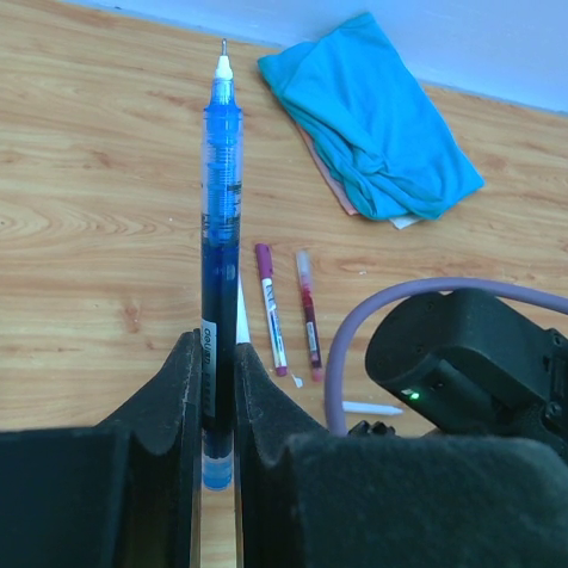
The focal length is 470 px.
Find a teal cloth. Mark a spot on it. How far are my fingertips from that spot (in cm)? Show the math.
Where the fingertips would meet: at (219, 348), depth ≈ 14.9 cm
Teal cloth: at (383, 140), depth ≈ 60.2 cm
Forward = object depth − fingertip depth = 60.2 − 14.9 = 45.3 cm
Right of the fingertips ≈ 21.0 cm
Down from the fingertips ≈ -21.4 cm
Distance = √(forward² + right² + down²) = √(45.3² + 21.0² + (-21.4)²) = 54.3 cm
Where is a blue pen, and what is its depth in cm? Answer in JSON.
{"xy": [221, 146], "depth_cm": 10.5}
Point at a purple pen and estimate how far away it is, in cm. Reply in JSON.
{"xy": [260, 249], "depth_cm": 49.0}
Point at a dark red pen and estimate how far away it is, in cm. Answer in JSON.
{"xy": [303, 261], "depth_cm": 50.2}
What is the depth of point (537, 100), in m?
0.81
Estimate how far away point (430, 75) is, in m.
0.74
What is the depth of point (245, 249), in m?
0.49
